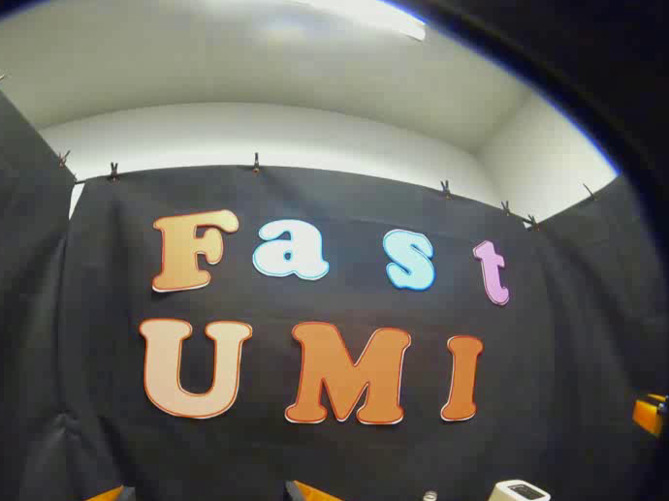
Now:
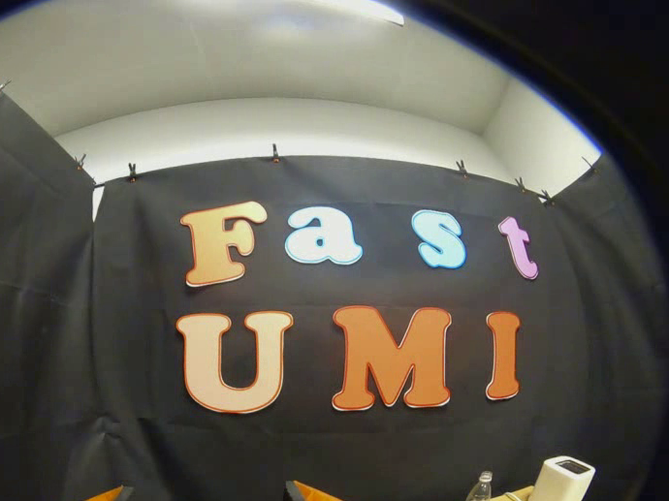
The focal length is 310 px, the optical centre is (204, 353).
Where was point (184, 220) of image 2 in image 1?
[157, 224]
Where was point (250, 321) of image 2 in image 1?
[211, 329]
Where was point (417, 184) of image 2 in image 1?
[395, 203]
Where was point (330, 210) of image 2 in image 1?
[302, 224]
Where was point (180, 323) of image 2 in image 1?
[143, 326]
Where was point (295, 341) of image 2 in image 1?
[253, 352]
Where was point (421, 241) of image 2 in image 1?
[390, 261]
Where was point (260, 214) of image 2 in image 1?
[232, 224]
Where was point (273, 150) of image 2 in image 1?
[255, 159]
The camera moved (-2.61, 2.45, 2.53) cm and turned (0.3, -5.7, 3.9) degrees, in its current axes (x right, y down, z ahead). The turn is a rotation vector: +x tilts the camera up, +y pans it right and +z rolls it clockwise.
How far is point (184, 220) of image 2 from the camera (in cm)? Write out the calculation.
In image 1: (157, 224)
Lens distortion: too large to triangulate
Depth by eye ≈ 92.8 cm
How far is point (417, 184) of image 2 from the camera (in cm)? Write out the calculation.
In image 1: (395, 203)
Lens distortion: too large to triangulate
Depth by eye ≈ 74.0 cm
